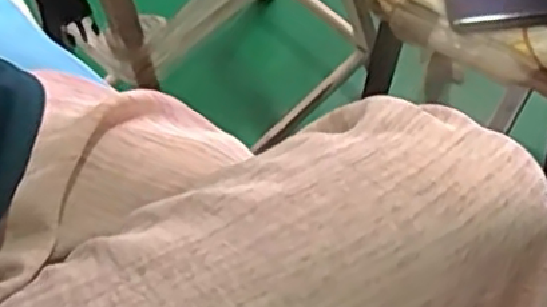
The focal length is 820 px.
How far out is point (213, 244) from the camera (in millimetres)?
349

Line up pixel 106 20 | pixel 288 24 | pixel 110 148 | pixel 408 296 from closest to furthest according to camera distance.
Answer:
pixel 408 296 → pixel 110 148 → pixel 106 20 → pixel 288 24

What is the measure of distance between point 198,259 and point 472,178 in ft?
0.387

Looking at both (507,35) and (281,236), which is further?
(507,35)

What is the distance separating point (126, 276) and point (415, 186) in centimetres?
12.8

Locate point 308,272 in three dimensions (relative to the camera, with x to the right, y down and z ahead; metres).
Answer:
(0.014, 0.047, 0.329)

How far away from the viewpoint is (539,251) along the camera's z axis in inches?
13.59

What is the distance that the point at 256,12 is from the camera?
1.457 metres

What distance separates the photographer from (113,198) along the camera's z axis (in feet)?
1.369

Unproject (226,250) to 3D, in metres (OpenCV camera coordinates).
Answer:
(-0.019, 0.040, 0.345)

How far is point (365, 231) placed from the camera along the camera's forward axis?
329 mm

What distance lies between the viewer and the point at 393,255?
1.066 feet

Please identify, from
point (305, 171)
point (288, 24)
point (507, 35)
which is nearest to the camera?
point (305, 171)

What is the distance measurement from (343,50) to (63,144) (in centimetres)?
103.4

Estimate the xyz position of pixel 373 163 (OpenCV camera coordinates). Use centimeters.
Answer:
(4.2, 0.4, 34.4)

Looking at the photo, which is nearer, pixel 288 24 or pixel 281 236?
pixel 281 236

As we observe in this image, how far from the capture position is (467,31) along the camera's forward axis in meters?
0.634

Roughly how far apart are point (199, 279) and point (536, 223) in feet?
0.464

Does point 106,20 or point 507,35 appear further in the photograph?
point 106,20

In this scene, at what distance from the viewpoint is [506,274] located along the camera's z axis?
0.341 meters

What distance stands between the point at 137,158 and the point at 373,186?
14.5 cm

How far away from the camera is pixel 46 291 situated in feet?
1.224

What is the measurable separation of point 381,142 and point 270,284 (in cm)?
7.9
